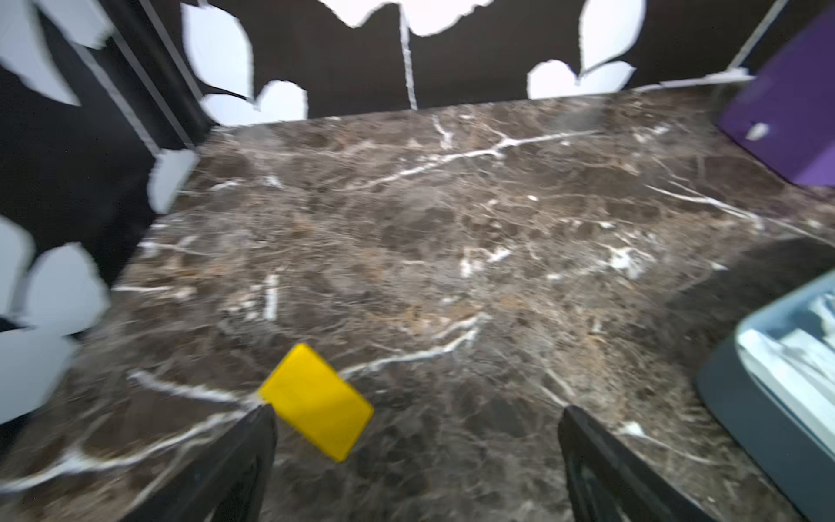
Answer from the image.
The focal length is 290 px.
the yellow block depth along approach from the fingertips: 0.04 metres
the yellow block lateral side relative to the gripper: left
